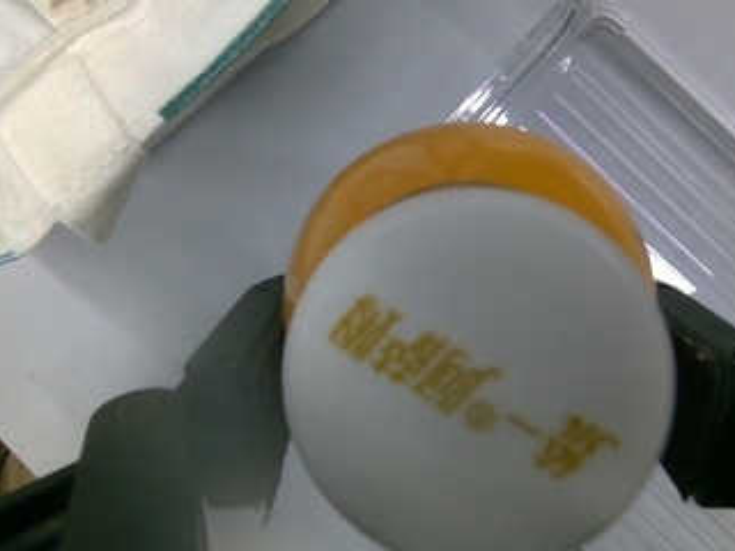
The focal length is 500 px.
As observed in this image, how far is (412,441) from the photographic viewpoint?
66 mm

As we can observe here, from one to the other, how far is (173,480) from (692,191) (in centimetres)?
22.1

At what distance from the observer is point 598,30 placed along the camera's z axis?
7.90 inches

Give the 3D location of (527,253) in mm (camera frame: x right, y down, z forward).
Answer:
(21, -3, 63)

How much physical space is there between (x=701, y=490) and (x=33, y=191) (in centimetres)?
13.9

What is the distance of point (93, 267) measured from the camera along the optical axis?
253 millimetres

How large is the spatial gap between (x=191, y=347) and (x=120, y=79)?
0.157 metres

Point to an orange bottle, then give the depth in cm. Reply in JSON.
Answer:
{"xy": [476, 334], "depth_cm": 6.4}

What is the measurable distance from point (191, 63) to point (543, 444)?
0.102 meters

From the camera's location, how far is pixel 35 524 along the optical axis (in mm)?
65

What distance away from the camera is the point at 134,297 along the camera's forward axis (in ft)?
0.821

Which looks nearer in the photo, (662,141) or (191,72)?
(191,72)

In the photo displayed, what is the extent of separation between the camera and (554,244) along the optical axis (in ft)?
0.206

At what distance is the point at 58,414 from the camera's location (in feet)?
0.863

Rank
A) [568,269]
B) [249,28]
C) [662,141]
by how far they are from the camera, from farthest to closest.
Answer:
[662,141]
[249,28]
[568,269]

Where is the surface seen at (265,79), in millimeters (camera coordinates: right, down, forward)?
(-45, -88, 229)

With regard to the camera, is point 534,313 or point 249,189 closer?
point 534,313

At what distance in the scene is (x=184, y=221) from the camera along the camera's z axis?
24.2 centimetres
